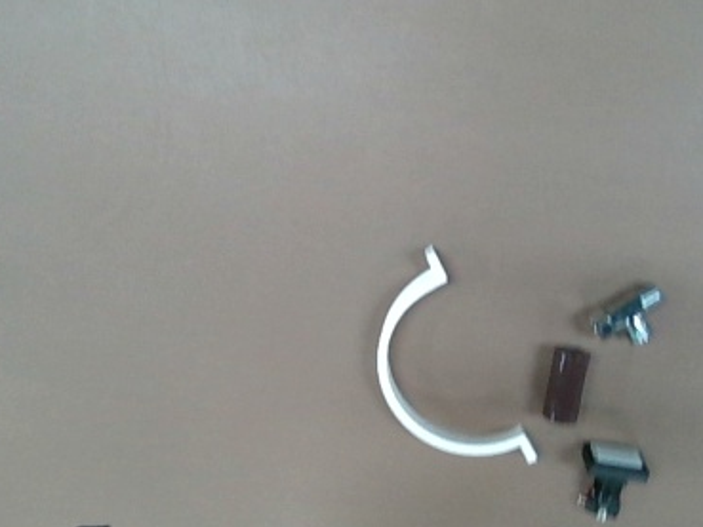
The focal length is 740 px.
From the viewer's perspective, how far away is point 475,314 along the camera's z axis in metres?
0.62

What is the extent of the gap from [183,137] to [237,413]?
243 mm

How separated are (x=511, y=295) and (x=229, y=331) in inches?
9.56

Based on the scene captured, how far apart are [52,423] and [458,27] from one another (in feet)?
1.62

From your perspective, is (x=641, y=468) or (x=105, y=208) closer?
(x=641, y=468)

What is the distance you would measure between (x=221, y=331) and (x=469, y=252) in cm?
22.3

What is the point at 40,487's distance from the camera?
27.04 inches

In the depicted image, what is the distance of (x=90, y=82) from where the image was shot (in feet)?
2.03

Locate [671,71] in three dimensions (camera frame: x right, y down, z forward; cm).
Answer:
(24.9, -14.9, 56.9)

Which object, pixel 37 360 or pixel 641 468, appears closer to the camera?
pixel 641 468

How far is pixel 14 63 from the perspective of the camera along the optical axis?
2.041 feet

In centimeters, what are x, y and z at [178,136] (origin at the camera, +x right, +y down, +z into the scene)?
(-14.3, -10.5, 61.8)

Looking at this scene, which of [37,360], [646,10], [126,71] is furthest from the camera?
[37,360]

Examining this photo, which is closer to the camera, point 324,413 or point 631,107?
point 631,107

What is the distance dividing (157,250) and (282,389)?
161mm

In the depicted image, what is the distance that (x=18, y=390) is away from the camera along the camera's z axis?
67.2 cm

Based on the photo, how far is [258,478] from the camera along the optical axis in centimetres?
66.3

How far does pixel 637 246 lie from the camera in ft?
1.95

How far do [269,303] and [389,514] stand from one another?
22.0 centimetres

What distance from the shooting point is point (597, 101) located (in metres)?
0.58

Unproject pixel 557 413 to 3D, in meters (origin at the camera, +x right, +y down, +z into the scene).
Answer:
(0.171, 0.125, 0.603)

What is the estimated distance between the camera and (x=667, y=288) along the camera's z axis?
1.957 feet

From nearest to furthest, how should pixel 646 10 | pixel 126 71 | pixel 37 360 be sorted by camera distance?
pixel 646 10 < pixel 126 71 < pixel 37 360
